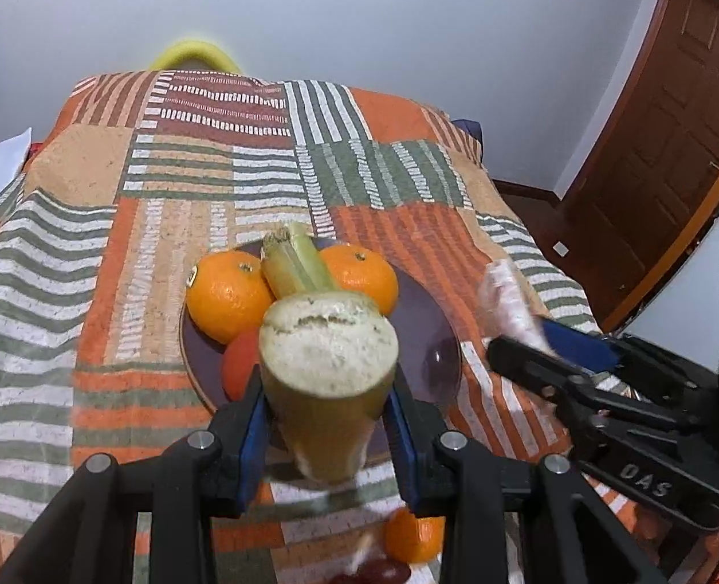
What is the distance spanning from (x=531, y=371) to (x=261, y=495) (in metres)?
0.149

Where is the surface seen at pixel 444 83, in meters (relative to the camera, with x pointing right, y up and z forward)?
(0.372, 0.866, 1.262)

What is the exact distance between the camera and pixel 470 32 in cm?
108.9

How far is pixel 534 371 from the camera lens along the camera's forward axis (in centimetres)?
13.2

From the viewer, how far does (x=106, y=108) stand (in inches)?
11.92

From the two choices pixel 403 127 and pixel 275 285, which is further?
pixel 403 127

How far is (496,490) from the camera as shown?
0.198ft

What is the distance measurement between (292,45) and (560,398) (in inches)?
50.35

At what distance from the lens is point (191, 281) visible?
18.9 centimetres

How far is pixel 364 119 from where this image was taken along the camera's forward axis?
18.22 inches

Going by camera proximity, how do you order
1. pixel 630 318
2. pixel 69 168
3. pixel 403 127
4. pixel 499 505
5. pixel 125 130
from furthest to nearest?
pixel 630 318 → pixel 403 127 → pixel 125 130 → pixel 69 168 → pixel 499 505

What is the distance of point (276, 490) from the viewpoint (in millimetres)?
169

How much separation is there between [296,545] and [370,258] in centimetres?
18.5

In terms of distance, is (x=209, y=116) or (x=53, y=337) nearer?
(x=53, y=337)

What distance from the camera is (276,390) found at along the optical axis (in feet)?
0.288

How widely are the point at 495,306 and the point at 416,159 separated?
332mm

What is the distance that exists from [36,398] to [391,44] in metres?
1.399

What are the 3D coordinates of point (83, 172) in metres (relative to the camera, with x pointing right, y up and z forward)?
(-0.280, 0.123, 0.264)

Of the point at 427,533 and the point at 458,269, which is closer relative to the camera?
the point at 427,533

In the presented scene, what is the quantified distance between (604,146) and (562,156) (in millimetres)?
298

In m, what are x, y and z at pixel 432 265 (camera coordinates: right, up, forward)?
(0.070, 0.025, 0.334)

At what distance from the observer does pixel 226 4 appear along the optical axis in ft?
2.587

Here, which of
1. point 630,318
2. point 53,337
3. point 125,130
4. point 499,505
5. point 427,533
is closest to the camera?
point 499,505
